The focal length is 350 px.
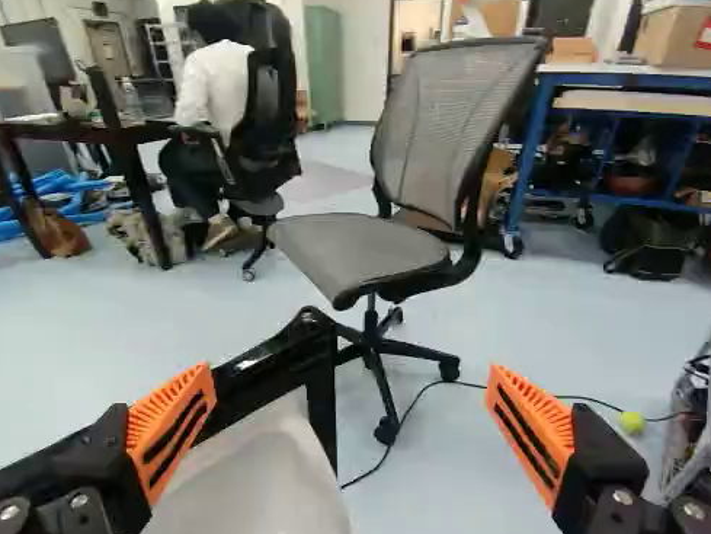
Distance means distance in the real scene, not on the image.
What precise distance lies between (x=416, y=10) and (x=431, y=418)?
657.7 centimetres

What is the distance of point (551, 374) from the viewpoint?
1.283m

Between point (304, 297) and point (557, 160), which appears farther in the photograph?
point (557, 160)

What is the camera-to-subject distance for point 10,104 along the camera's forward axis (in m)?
2.720

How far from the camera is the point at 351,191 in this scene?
3.436 meters

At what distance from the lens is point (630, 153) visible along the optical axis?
2.047 metres

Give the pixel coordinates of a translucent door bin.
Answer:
[240,518]

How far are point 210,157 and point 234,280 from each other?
64.6 cm

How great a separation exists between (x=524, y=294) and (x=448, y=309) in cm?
43.0

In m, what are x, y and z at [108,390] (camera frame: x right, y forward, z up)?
(-0.916, 1.226, -0.459)

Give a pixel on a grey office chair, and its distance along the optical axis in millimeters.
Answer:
(431, 152), 1044 millimeters

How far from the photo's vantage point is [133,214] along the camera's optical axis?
198.5 cm

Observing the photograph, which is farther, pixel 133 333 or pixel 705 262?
pixel 705 262

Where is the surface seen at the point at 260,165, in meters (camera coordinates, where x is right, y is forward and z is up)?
(-0.464, 1.741, 0.491)

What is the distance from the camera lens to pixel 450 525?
821mm

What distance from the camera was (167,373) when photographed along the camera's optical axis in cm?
130.6

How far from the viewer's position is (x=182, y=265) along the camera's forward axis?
2.100 m

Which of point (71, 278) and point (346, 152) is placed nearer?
point (71, 278)

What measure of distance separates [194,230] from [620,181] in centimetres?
241.5
